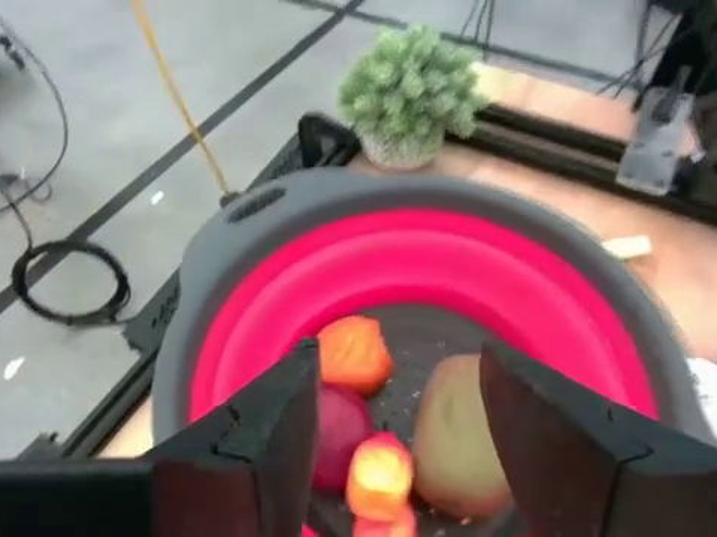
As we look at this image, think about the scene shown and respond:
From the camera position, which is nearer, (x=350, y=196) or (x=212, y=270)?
(x=212, y=270)

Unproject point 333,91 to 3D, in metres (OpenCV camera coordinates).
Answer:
(-0.109, -0.772, 2.117)

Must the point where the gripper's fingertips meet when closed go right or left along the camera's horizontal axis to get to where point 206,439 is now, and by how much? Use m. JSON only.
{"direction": "left", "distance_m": 0.029}

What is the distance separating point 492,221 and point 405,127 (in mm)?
268

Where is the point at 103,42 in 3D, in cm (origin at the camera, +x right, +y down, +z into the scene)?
(-128.4, -113.9, 241.3)

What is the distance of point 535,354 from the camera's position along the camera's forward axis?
237 millimetres

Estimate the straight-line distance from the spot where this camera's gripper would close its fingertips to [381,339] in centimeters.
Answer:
13.5

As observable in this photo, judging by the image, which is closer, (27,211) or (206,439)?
(206,439)

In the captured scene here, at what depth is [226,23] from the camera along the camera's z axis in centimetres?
249.6

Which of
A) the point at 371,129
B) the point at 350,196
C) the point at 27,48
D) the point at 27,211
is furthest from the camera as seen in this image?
the point at 27,48

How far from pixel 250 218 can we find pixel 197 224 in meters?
1.527

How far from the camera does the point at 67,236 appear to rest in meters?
1.629

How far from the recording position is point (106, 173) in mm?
1820

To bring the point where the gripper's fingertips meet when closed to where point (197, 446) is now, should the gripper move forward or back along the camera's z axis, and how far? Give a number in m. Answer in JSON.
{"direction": "back", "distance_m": 0.048}

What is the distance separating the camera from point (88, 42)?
2416 mm

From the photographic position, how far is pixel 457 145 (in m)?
0.581

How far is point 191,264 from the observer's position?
21.1cm

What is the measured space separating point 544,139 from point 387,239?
16.21 inches

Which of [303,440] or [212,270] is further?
[212,270]

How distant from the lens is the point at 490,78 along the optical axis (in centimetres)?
66.9

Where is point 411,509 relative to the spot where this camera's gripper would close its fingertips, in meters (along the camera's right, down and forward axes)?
(0.013, 0.080, 0.090)

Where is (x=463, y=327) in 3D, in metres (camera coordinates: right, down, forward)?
(0.057, 0.032, 0.262)

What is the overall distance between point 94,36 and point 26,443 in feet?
6.971

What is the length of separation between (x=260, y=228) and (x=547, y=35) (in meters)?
2.534

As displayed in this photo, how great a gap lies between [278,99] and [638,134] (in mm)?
1776

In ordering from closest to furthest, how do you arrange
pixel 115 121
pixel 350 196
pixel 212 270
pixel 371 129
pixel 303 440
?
pixel 303 440, pixel 212 270, pixel 350 196, pixel 371 129, pixel 115 121

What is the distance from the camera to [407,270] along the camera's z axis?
255 mm
